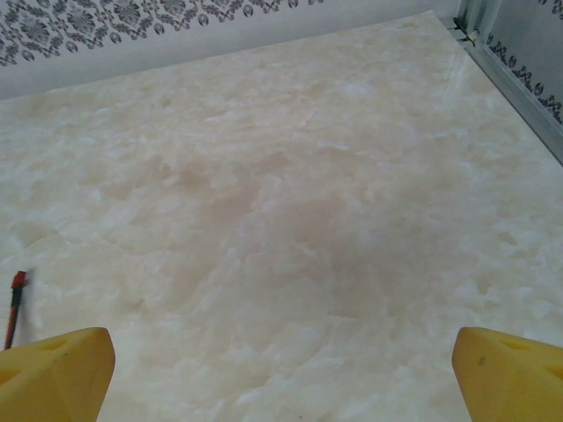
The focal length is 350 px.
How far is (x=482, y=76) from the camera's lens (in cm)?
38.5

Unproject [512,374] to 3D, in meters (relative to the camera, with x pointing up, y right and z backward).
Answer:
(-0.034, 0.049, -0.072)

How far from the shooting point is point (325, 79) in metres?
0.415

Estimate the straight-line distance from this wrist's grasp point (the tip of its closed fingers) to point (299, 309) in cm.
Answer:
17.2

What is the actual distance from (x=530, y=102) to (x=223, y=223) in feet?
1.268

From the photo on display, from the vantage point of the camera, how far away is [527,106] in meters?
0.392

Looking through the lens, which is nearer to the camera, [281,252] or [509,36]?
[281,252]

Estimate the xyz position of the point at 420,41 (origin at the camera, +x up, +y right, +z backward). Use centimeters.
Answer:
(22.0, 17.6, -43.5)

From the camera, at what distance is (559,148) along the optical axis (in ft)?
1.110

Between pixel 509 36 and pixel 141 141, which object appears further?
pixel 509 36

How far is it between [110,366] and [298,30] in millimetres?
490

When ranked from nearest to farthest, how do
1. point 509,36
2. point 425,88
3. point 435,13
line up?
point 425,88 → point 509,36 → point 435,13

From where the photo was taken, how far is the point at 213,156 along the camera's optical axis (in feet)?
1.193

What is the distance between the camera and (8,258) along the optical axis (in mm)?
322

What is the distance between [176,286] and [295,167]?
0.156 metres

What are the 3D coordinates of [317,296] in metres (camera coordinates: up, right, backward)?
(-0.063, 0.027, -0.266)

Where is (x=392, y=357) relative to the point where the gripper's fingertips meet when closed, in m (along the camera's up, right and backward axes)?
(-0.062, 0.075, -0.141)

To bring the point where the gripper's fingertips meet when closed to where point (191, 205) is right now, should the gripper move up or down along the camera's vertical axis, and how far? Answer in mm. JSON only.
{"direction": "up", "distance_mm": 44}

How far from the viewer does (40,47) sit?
0.448 m

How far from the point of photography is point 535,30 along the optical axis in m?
0.400

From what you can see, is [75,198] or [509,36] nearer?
[75,198]

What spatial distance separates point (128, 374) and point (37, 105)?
40.0 centimetres

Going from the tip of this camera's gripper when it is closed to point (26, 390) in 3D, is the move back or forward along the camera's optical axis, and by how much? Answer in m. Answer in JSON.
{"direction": "back", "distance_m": 0.030}

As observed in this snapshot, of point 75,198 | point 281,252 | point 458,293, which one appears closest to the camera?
point 458,293

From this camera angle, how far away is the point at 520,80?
434mm

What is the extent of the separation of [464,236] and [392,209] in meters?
0.060

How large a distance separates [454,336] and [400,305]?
40 millimetres
